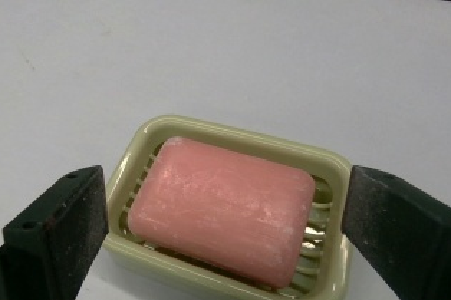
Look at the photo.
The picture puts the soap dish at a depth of 5 in.
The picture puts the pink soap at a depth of 5 in.
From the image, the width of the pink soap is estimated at 2 in.
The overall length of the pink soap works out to 3 in.
